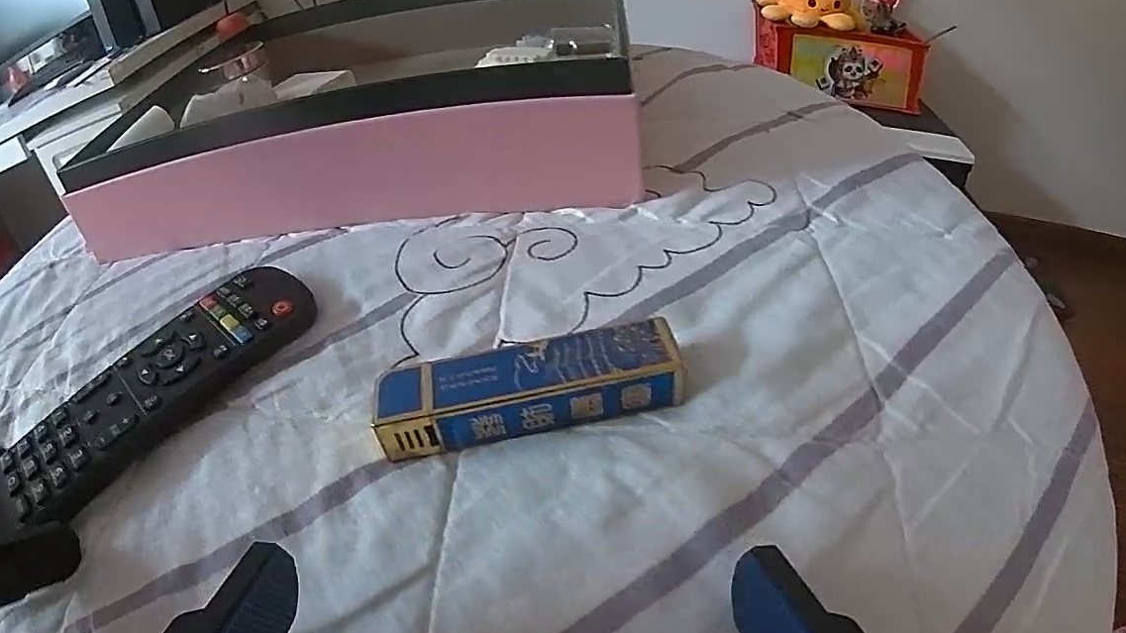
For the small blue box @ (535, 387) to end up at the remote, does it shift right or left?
left
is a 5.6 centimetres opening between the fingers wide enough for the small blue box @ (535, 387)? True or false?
true
